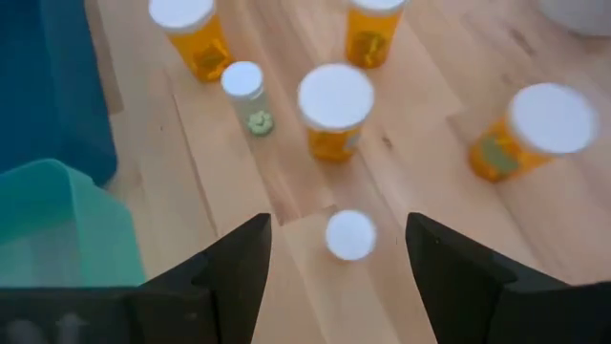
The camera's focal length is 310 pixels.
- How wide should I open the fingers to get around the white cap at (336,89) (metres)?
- approx. 0.044 metres
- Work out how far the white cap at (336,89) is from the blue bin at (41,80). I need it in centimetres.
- approx. 28.6 centimetres
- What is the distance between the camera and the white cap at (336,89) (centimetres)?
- approx. 18.2 centimetres
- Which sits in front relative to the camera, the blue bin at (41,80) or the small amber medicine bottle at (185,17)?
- the small amber medicine bottle
